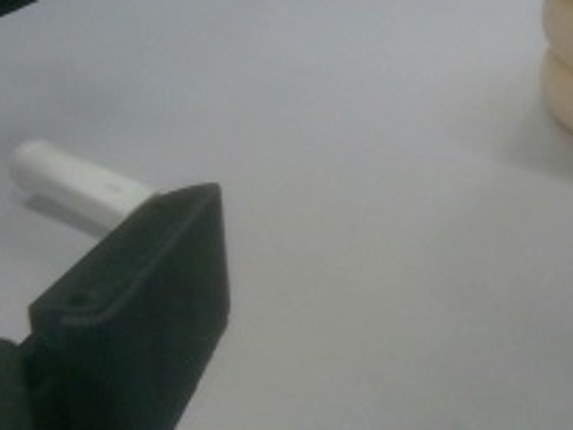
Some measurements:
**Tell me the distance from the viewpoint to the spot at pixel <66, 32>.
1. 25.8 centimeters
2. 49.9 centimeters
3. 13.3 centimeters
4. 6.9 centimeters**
2

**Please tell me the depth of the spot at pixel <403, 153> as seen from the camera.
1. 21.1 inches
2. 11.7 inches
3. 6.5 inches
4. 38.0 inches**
2

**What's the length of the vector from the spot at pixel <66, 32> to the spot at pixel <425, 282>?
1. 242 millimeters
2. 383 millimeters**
2

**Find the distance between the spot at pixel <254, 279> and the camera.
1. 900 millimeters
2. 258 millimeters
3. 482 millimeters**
2

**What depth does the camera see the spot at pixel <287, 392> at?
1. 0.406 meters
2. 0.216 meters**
2

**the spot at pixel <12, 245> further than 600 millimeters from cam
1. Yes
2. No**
2

